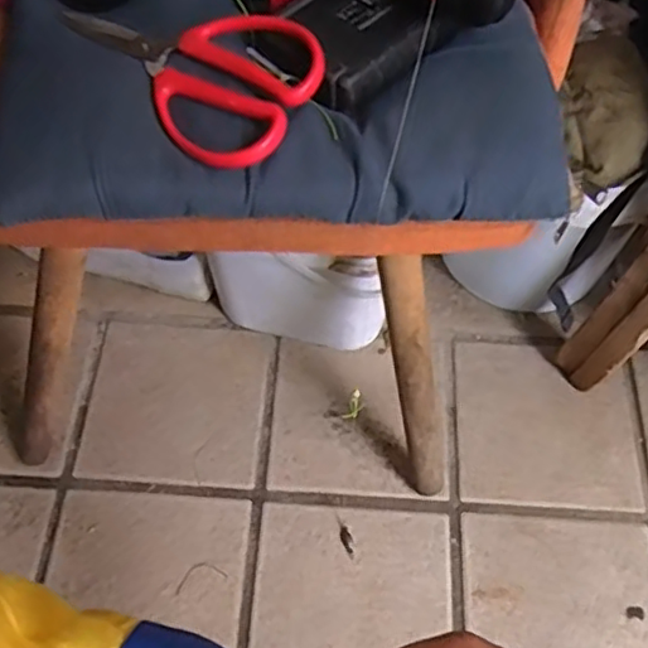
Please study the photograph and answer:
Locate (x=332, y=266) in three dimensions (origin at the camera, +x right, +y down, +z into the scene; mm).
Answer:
(8, -55, 696)

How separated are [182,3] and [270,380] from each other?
46.0 cm

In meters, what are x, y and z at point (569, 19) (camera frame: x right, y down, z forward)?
(0.182, -0.226, 0.544)

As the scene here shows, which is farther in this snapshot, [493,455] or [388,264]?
[493,455]

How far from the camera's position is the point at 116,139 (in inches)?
17.24

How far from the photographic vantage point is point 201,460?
2.607 ft

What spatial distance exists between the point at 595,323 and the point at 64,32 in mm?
581

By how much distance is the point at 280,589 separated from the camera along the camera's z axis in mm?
723

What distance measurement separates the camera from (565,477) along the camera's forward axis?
0.788 m

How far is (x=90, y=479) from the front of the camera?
0.780m

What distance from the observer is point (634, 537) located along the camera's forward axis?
0.759 meters

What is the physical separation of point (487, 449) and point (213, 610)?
1.114ft

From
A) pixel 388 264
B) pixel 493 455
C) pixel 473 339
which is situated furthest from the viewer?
pixel 473 339

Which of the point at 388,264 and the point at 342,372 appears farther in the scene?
the point at 342,372

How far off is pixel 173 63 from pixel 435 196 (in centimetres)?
18.7

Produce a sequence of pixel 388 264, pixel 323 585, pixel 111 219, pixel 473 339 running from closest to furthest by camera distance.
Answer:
pixel 111 219 → pixel 388 264 → pixel 323 585 → pixel 473 339

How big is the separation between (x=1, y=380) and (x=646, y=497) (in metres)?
0.742

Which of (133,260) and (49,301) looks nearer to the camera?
(49,301)

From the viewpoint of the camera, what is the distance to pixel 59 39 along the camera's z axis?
0.483m

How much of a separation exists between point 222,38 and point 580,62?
0.351 meters

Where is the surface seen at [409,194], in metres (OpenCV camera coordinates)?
(0.051, -0.077, 0.437)

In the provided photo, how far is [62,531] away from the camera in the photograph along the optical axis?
751 mm

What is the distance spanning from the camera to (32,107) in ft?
1.521
